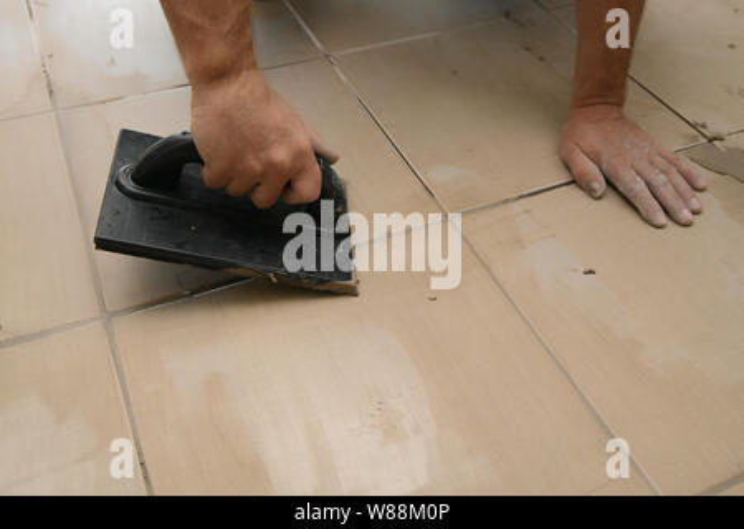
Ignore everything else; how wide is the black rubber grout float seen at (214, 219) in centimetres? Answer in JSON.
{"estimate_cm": 11.5}
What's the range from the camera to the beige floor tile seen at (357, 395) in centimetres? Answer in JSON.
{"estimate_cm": 73.2}
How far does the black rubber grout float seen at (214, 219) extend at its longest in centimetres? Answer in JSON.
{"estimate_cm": 22.4}
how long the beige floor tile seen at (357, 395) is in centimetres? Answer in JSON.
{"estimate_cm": 39.1}
